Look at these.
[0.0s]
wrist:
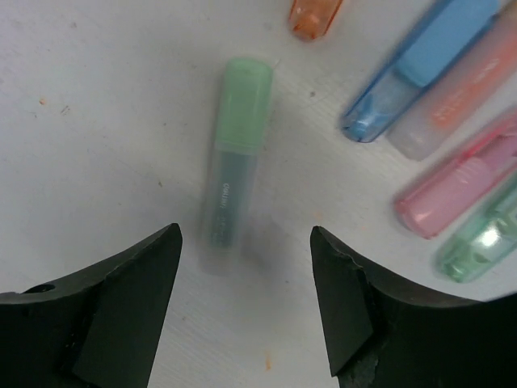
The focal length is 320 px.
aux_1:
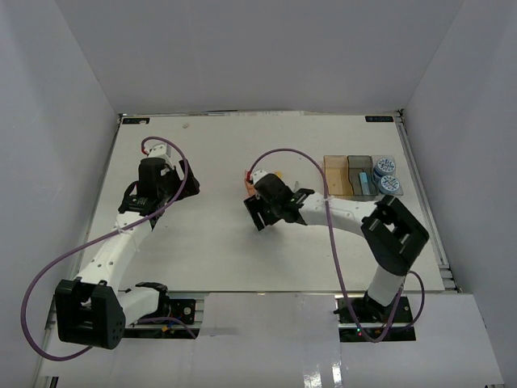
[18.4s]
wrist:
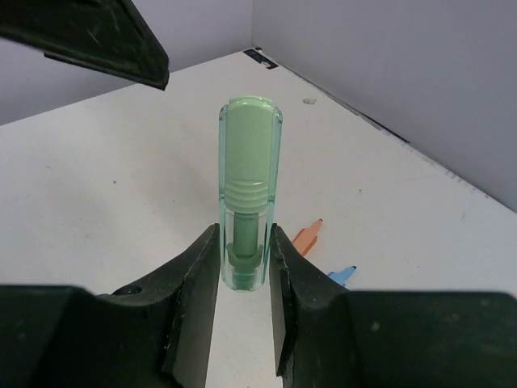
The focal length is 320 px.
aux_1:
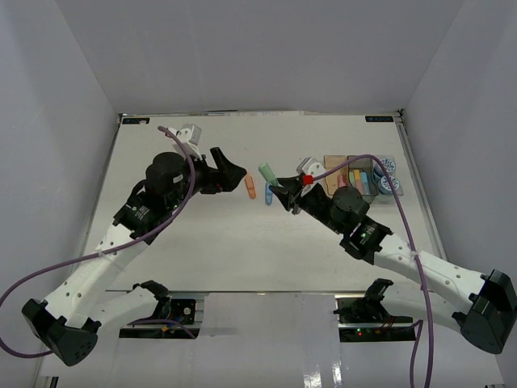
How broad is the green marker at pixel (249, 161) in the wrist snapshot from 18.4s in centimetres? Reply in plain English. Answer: I'd put it at 2.5 centimeters.
